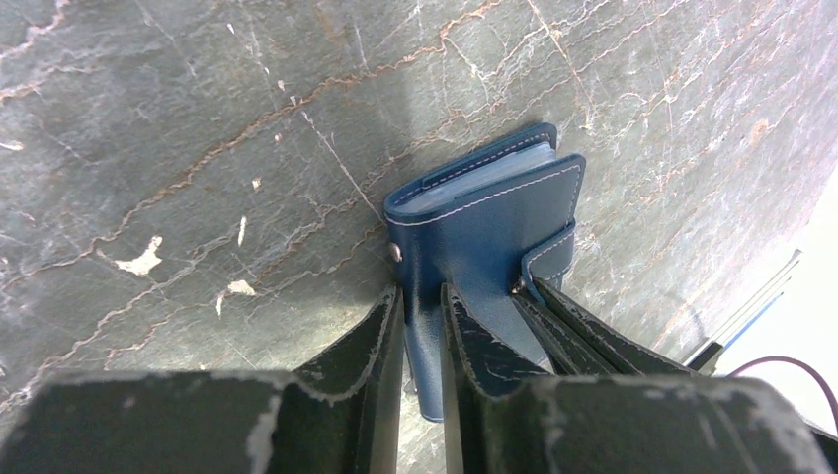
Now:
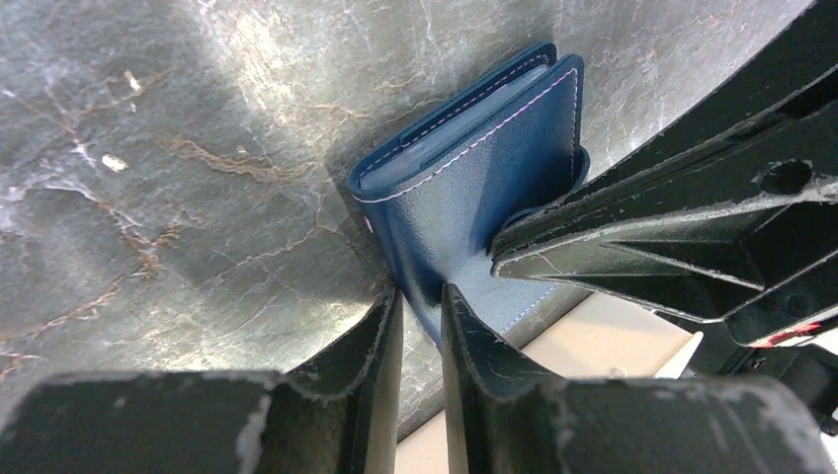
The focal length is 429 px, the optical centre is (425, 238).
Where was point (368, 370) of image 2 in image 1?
on the gripper
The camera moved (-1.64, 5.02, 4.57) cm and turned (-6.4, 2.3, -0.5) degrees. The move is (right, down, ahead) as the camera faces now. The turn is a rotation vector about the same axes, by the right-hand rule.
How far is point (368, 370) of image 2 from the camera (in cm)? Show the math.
Same point in image 1: it moves with the camera, so can't triangulate
Estimated depth ≈ 7.5 cm
